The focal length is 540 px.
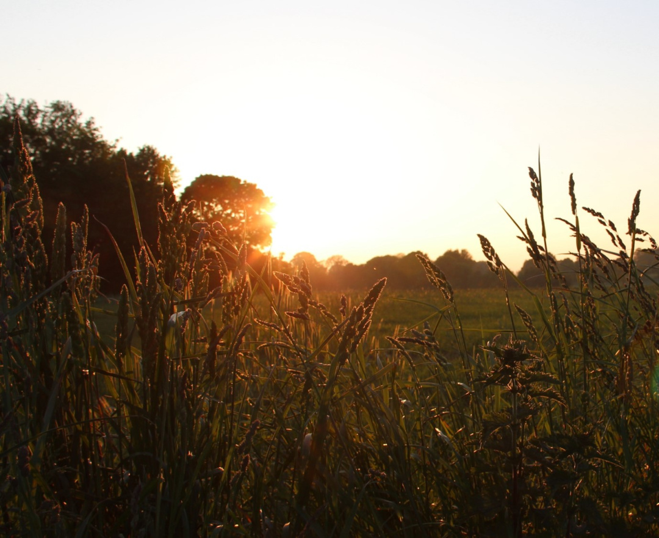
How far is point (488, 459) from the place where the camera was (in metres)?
1.67

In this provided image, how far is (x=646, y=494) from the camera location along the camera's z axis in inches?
53.2

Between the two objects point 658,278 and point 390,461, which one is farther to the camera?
point 658,278

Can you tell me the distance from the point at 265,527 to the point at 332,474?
1.27 feet

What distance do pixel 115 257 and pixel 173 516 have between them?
976 inches

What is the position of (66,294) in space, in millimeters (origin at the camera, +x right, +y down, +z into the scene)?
(-688, 66, 1403)

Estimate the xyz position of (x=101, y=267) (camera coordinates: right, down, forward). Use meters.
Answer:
(-9.84, -0.08, 23.11)

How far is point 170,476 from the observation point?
140 centimetres

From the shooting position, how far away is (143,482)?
1.40 m

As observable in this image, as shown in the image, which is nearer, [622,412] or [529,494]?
[529,494]

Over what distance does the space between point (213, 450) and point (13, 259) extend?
29.6 inches

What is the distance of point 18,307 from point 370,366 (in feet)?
4.95

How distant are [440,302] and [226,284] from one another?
1211 cm

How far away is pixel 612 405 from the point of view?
205 centimetres

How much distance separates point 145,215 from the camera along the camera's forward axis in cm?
2630

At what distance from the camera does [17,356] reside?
4.93ft

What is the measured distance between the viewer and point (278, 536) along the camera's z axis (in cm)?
142

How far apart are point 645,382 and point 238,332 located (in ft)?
5.23

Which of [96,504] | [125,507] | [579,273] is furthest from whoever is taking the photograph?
[579,273]

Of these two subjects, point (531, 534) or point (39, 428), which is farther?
point (39, 428)

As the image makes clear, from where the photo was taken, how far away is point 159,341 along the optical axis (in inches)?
56.1

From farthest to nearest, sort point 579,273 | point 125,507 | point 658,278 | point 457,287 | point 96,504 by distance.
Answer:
point 457,287
point 658,278
point 579,273
point 125,507
point 96,504

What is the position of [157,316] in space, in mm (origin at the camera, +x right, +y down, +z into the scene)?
(-421, 116, 1307)
